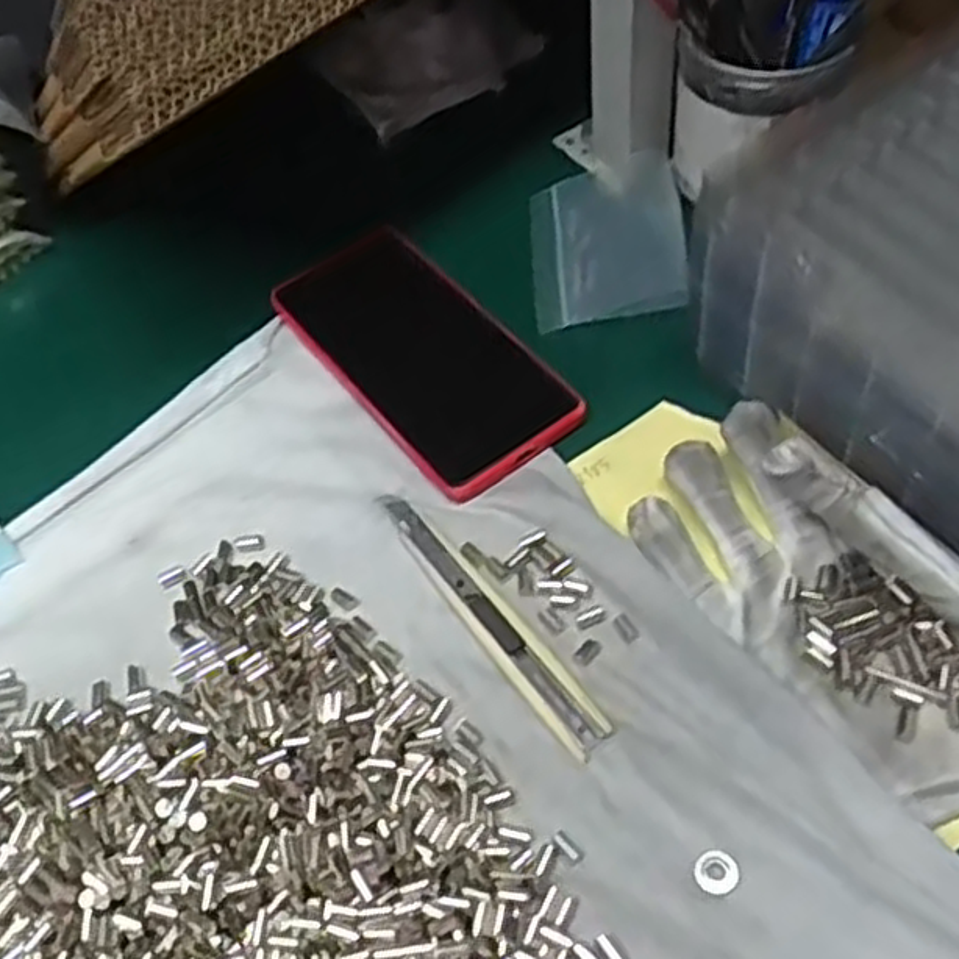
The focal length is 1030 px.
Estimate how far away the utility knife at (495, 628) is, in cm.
41.5
